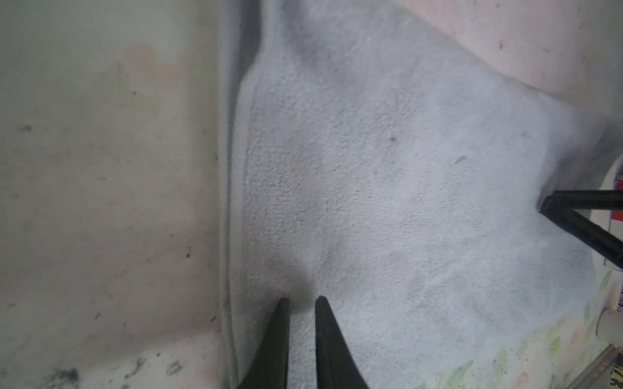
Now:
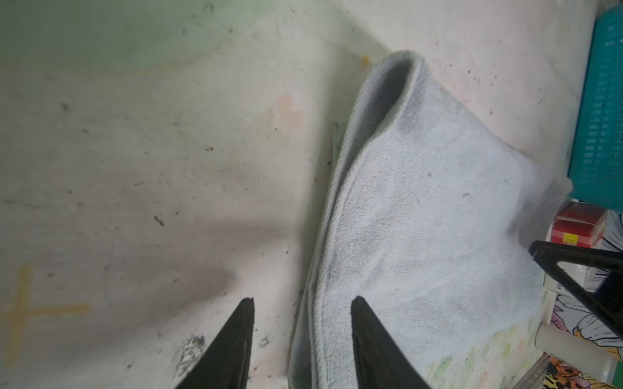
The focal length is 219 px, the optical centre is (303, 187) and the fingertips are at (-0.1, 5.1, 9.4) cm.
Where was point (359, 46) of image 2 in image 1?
out of view
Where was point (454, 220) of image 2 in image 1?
[444, 195]
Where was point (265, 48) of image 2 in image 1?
out of view
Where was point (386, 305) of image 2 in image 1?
[348, 315]
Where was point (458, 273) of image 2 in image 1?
[461, 262]
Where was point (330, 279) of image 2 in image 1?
[248, 286]
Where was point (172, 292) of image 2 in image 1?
[12, 320]
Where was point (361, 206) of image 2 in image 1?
[276, 183]
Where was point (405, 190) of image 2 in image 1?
[354, 158]
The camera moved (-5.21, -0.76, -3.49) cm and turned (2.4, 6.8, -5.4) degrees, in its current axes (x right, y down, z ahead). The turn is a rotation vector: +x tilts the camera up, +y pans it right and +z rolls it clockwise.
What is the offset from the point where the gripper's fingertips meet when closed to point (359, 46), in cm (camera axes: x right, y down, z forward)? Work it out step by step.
In image 1: out of view, so can't triangulate
Depth ≈ 12.2 cm
Right of the camera ≈ 3.1 cm
Down from the camera ≈ -7.4 cm
Offset = (right, down, depth) - fingertips = (3.1, -7.4, 12.2) - (-0.1, 5.1, 9.4) = (3.2, -12.5, 2.8) cm
If I closed now, would that point be between the fingertips? no
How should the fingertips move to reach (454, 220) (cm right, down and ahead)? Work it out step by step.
In image 1: (444, 195)
Lens distortion: small
Without the rotation = (444, 195) rotated by (-2.4, -6.8, 5.4) degrees = (408, 215)
Parallax in x = 408 - 454 = -46 px
Pixels from centre = 408 - 303 = 105 px
Depth = (focal length * move right - pixels from centre * move ahead) / parallax = (219 * (-5.21) - 105 * (-3.49)) / (-46) = (-1140.99 - (-366.45)) / (-46) = -774.54 / (-46) = 16.8 cm
Right of the camera = (x - centre x) * depth / focal length = (454 - 303) * 16.8 / 219 = 11.6 cm
Down from the camera = (y - centre y) * depth / focal length = (220 - 187) * 16.8 / 219 = 2.5 cm
Offset = (right, down, depth) - fingertips = (11.6, 2.5, 16.8) - (-0.1, 5.1, 9.4) = (11.7, -2.6, 7.4) cm
If I closed now, would that point be between the fingertips? no
